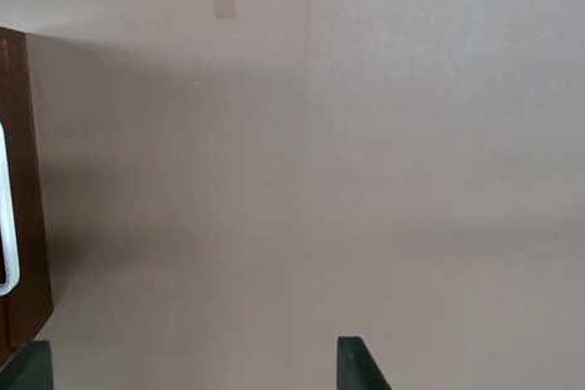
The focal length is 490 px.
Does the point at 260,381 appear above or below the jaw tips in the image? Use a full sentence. The point at 260,381 appears below the jaw tips in the image.
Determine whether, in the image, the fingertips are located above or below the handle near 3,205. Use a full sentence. The fingertips appear below the handle near 3,205 in the image.
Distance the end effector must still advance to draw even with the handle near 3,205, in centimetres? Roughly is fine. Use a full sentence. Looking down the gripper's axis, the fingertips are behind the handle near 3,205 by 26 centimetres.
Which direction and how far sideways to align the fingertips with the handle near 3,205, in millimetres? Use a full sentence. In the left-right direction, the handle near 3,205 is displaced from the claw by 185 millimetres left.
